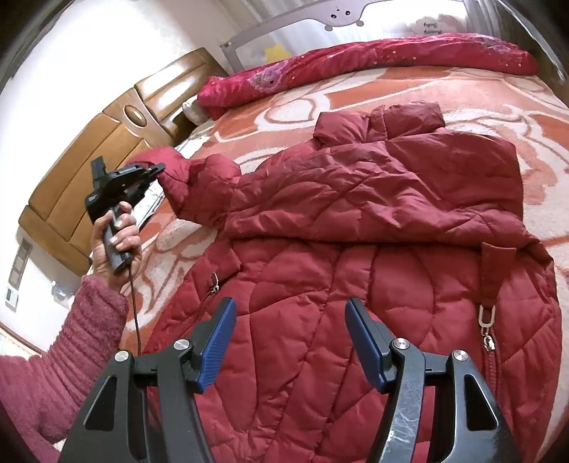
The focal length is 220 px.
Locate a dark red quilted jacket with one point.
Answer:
(355,267)

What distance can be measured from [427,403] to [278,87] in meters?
1.116

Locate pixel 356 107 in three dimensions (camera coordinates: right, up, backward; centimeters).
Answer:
(17.6, 35.8, -47.3)

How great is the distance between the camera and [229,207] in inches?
14.21

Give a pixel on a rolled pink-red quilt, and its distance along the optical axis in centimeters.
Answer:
[355,67], 64.8 centimeters

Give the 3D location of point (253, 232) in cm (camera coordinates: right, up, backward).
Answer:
(-4.7, 1.5, -28.4)

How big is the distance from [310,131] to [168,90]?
47.91 inches

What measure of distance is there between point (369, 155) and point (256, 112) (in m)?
0.740

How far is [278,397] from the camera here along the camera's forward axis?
0.158 meters

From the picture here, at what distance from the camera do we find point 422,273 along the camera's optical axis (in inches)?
6.75

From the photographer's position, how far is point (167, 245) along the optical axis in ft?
1.593

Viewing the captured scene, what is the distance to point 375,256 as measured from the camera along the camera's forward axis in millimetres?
202

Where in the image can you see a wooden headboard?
(89, 177)

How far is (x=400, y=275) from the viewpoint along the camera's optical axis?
179 millimetres

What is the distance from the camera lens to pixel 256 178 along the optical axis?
310mm

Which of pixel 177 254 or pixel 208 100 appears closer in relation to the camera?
pixel 177 254

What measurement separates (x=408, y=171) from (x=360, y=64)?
30.65 inches

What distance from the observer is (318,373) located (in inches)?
6.18

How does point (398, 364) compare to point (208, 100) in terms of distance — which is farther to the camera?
point (208, 100)

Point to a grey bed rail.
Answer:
[284, 32]

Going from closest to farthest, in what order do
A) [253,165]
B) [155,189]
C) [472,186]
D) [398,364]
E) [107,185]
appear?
1. [398,364]
2. [472,186]
3. [107,185]
4. [253,165]
5. [155,189]
